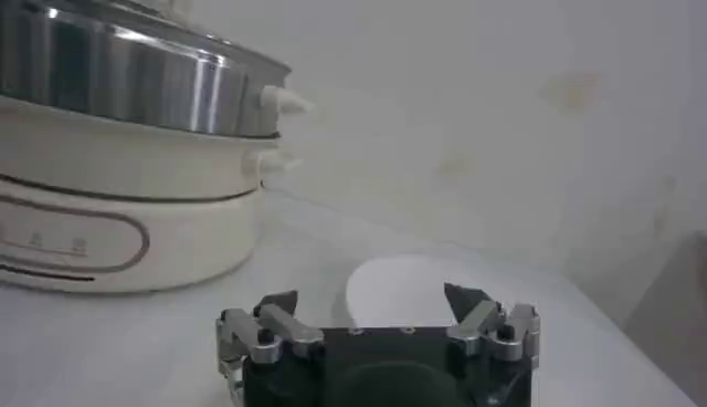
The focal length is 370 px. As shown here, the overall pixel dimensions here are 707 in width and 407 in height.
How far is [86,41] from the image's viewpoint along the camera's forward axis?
0.790 ft

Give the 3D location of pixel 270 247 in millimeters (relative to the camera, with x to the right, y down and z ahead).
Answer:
(-117, 48, 488)

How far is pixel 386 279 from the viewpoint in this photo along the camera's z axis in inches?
17.70

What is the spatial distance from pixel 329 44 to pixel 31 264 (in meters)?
0.566

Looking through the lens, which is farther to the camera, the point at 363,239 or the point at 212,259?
the point at 363,239

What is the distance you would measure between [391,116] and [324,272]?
360mm

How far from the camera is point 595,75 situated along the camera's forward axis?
2.054 ft

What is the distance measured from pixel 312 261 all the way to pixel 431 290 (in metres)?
0.159

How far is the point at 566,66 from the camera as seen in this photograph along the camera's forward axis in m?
0.630

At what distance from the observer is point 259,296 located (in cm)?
37.0

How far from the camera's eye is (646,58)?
1.993ft

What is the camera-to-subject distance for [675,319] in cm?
68.2

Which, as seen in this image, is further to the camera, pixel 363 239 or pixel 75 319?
pixel 363 239

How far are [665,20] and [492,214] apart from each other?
41.5 cm

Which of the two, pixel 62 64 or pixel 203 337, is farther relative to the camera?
pixel 203 337

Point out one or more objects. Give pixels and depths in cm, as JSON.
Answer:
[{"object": "shiny pot", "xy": [134, 82], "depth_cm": 25.9}, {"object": "flat white plate", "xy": [409, 291], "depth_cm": 45.0}]

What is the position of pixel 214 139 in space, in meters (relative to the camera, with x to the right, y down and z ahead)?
(-0.118, -0.058, 0.301)

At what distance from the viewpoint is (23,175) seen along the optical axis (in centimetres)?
26.3
